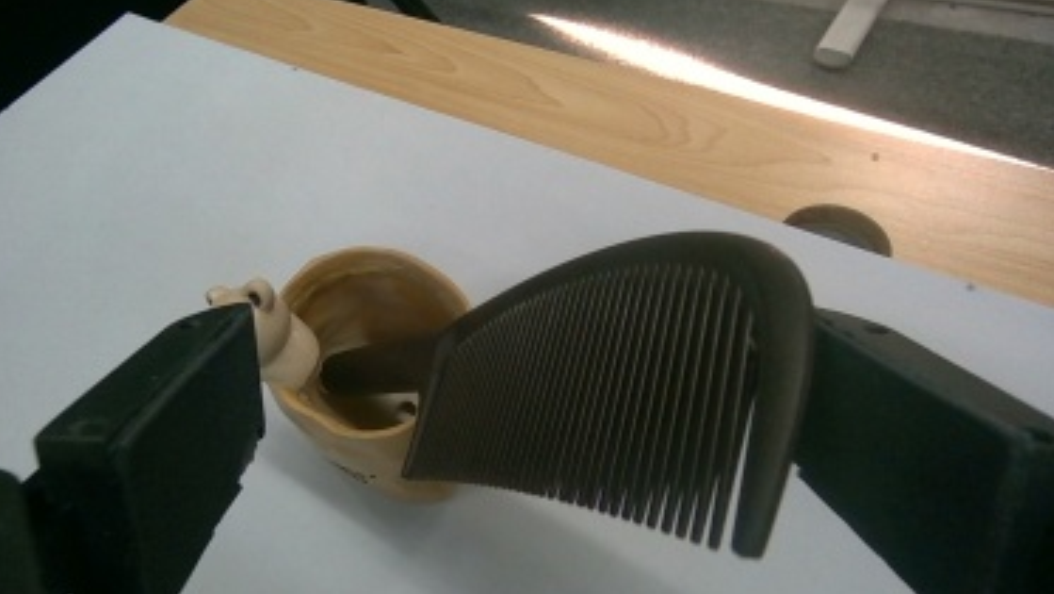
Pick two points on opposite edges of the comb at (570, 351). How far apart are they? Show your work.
Actual size ~ 4.8 cm
Opposite edges: (538, 493), (593, 253)
Apparent size = sqrt((593 - 538)**2 + (493 - 253)**2) = 246 px
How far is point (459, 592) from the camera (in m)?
0.23
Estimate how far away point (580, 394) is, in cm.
10.9
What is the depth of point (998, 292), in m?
0.25
